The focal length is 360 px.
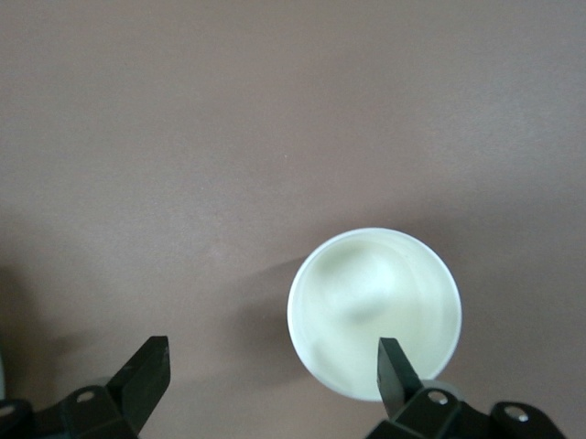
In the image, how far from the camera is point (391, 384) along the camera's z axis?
127 millimetres

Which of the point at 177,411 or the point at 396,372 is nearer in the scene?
the point at 396,372

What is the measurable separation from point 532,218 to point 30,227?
1.149ft

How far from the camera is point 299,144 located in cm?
24.5

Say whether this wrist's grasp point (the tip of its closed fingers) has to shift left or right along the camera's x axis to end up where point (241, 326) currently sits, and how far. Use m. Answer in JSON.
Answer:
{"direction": "left", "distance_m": 0.027}

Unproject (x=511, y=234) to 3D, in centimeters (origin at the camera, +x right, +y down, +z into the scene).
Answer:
(14.5, 0.7, 23.7)

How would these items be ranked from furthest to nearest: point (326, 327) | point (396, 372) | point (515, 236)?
1. point (515, 236)
2. point (326, 327)
3. point (396, 372)

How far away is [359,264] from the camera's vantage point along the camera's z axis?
0.227 metres

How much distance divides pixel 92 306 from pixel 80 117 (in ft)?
0.446

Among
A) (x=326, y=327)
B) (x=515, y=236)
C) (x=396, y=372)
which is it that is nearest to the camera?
(x=396, y=372)

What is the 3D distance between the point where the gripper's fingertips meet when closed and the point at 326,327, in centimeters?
5.9

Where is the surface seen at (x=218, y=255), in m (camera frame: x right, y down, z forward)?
(-0.054, 0.022, 0.246)

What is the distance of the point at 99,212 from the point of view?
25.1 cm

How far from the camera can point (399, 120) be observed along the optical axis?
0.794ft

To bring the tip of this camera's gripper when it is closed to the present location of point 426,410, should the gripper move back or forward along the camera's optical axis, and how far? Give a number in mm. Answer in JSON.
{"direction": "back", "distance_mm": 66}

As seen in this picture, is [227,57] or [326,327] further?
[227,57]

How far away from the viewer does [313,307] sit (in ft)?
0.718

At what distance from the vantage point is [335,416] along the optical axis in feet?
0.789

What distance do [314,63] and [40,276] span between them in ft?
0.808

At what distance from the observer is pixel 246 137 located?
0.247 metres

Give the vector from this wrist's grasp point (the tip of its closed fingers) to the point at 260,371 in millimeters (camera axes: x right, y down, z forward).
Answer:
(-14, 40, 79)

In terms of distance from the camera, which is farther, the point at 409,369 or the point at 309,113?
the point at 309,113

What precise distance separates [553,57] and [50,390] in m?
0.418

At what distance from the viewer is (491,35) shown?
24.0 centimetres

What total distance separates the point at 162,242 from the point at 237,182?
6.8 cm

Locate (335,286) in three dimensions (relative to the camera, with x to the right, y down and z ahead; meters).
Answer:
(0.025, 0.041, 0.228)

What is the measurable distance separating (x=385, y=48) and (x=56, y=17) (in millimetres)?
236
